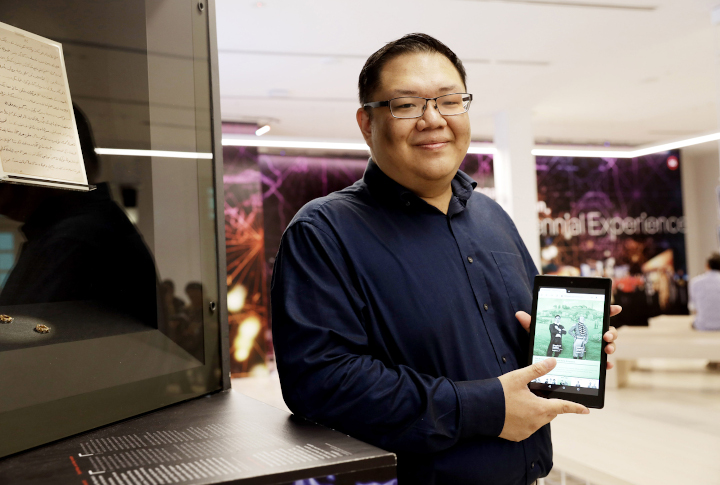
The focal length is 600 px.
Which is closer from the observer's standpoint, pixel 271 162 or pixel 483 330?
pixel 483 330

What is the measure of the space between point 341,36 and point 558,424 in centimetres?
308

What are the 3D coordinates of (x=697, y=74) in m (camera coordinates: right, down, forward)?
(3.35, -1.67, 5.92)

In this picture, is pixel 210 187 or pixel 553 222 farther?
pixel 553 222

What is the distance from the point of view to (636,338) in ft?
19.5

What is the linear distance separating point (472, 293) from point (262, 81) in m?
4.75

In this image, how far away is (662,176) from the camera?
9875mm

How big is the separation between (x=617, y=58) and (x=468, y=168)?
357 centimetres

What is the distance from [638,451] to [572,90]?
14.5 feet

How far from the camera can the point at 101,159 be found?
76 centimetres

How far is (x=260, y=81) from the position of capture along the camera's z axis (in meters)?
5.50

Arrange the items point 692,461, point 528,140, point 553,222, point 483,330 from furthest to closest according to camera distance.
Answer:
1. point 553,222
2. point 528,140
3. point 692,461
4. point 483,330

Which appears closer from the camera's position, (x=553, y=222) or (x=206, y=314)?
(x=206, y=314)

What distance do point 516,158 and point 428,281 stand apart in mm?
5779

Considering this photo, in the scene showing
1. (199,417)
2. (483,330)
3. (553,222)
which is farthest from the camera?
(553,222)

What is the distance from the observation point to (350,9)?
4004 millimetres

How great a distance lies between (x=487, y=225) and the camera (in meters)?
1.33

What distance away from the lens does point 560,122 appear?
7.86m

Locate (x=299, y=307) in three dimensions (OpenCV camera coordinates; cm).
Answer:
(-10, 11, 99)

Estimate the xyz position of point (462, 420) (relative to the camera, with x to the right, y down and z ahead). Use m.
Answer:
(0.17, 0.29, 0.97)

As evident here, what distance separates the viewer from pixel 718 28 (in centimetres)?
428

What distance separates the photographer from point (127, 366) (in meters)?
0.74

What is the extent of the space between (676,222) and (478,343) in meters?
10.2
